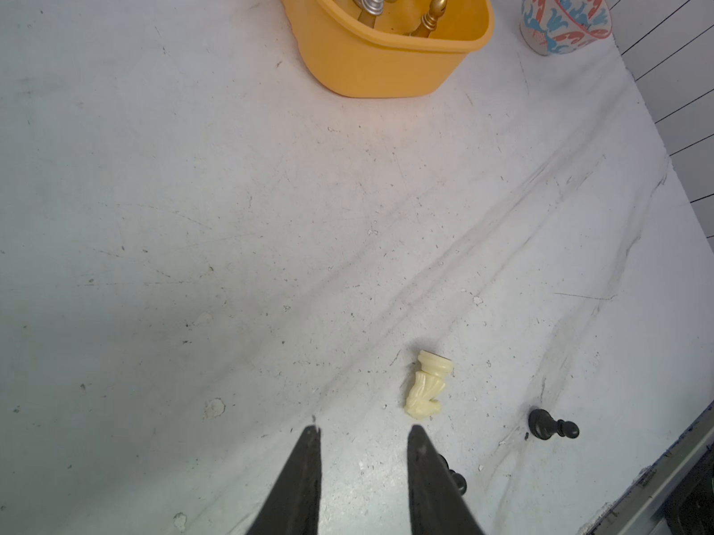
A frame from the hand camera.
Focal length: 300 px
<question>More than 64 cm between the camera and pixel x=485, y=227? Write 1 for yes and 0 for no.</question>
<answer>0</answer>
